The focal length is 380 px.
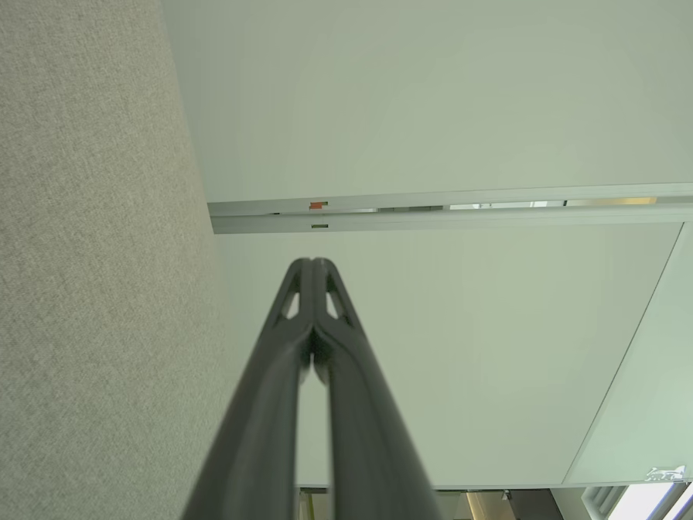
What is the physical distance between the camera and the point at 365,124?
684 millimetres

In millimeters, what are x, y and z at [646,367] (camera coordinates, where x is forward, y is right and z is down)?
(1036, 757, 271)

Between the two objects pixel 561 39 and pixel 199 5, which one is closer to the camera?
pixel 199 5

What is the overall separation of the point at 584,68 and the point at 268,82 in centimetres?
52.9

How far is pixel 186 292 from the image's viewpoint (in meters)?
0.34

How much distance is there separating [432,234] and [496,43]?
0.35 meters

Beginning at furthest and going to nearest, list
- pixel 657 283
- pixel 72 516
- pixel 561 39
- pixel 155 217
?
1. pixel 657 283
2. pixel 561 39
3. pixel 155 217
4. pixel 72 516

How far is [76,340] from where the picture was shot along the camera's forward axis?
0.627 feet

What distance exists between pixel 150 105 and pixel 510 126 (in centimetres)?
62.3

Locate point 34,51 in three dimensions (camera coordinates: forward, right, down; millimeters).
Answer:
(164, -155, -104)

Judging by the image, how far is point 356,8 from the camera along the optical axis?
1.938 ft

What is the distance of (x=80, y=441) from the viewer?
194 mm

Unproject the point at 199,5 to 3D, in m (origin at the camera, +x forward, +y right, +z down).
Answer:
(0.569, -0.236, -0.412)

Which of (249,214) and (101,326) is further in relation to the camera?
(249,214)

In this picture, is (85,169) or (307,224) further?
(307,224)

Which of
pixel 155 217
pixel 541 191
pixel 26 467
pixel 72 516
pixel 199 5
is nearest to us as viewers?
pixel 26 467

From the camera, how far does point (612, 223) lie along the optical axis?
2.667 feet

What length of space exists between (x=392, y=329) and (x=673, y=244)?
23.92 inches

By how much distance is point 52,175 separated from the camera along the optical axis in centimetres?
17.5

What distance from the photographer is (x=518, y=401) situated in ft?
3.55

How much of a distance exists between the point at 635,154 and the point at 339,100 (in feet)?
1.82

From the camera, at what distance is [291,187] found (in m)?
0.74

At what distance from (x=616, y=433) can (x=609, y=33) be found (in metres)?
1.06
